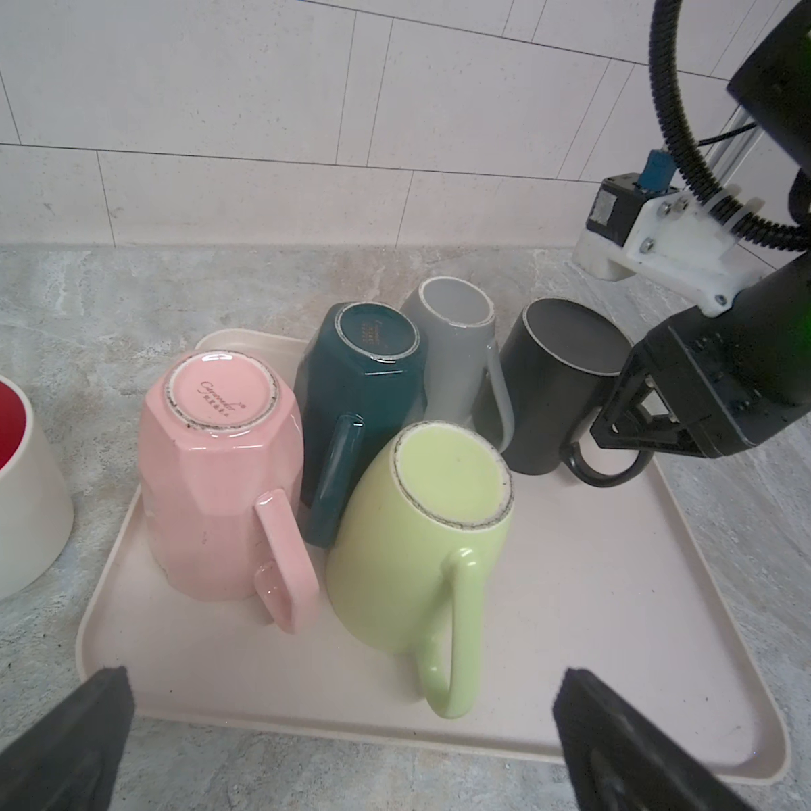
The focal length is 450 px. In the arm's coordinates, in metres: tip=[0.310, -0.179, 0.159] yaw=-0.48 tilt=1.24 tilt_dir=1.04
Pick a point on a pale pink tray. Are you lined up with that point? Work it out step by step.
Pale pink tray: pixel (601, 593)
Where the gripper would land if lowered straight down: (281, 806)
Error right in the picture ≈ 0.201 m
Error up in the picture ≈ 0.106 m
Picture right, in the arm's axes = (cos(yaw), sin(yaw)) = (cos(-0.48), sin(-0.48)) = (0.887, -0.462)
Picture up, in the arm's axes = (-sin(yaw), cos(yaw)) = (0.462, 0.887)
Move = error right × picture right + error up × picture up = 0.201 × (0.887, -0.462) + 0.106 × (0.462, 0.887) = (0.227, 0.001) m
Goal = tip + move = (0.310, -0.179) + (0.227, 0.001) = (0.537, -0.178) m
Distance to move = √(0.227² + 0.001²) = 0.227 m
Lined up (within 0.02 m)? 0.227 ≥ 0.02, so no
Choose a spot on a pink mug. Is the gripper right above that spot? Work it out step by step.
Pink mug: pixel (218, 418)
Where the gripper would land if lowered straight down: (281, 806)
Error right in the picture ≈ -0.045 m
Error up in the picture ≈ 0.106 m
Picture right, in the arm's axes = (cos(yaw), sin(yaw)) = (cos(-0.48), sin(-0.48)) = (0.887, -0.462)
Picture up, in the arm's axes = (-sin(yaw), cos(yaw)) = (0.462, 0.887)
Move = error right × picture right + error up × picture up = -0.045 × (0.887, -0.462) + 0.106 × (0.462, 0.887) = (0.009, 0.115) m
Goal = tip + move = (0.310, -0.179) + (0.009, 0.115) = (0.319, -0.064) m
Distance to move = √(0.009² + 0.115²) = 0.115 m
Lined up (within 0.02 m)? 0.115 ≥ 0.02, so no
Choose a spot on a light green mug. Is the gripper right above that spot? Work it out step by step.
Light green mug: pixel (430, 508)
Where the gripper would land if lowered straight down: (281, 806)
Error right in the picture ≈ 0.045 m
Error up in the picture ≈ 0.080 m
Picture right, in the arm's axes = (cos(yaw), sin(yaw)) = (cos(-0.48), sin(-0.48)) = (0.887, -0.462)
Picture up, in the arm's axes = (-sin(yaw), cos(yaw)) = (0.462, 0.887)
Move = error right × picture right + error up × picture up = 0.045 × (0.887, -0.462) + 0.080 × (0.462, 0.887) = (0.077, 0.050) m
Goal = tip + move = (0.310, -0.179) + (0.077, 0.050) = (0.387, -0.129) m
Distance to move = √(0.077² + 0.050²) = 0.092 m
Lined up (within 0.02 m)? 0.092 ≥ 0.02, so no
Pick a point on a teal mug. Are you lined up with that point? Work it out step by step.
Teal mug: pixel (358, 390)
Where the gripper would land if lowered straight down: (281, 806)
Error right in the picture ≈ 0.018 m
Error up in the picture ≈ 0.146 m
Picture right, in the arm's axes = (cos(yaw), sin(yaw)) = (cos(-0.48), sin(-0.48)) = (0.887, -0.462)
Picture up, in the arm's axes = (-sin(yaw), cos(yaw)) = (0.462, 0.887)
Move = error right × picture right + error up × picture up = 0.018 × (0.887, -0.462) + 0.146 × (0.462, 0.887) = (0.083, 0.121) m
Goal = tip + move = (0.310, -0.179) + (0.083, 0.121) = (0.393, -0.058) m
Distance to move = √(0.083² + 0.121²) = 0.147 m
Lined up (within 0.02 m)? 0.147 ≥ 0.02, so no
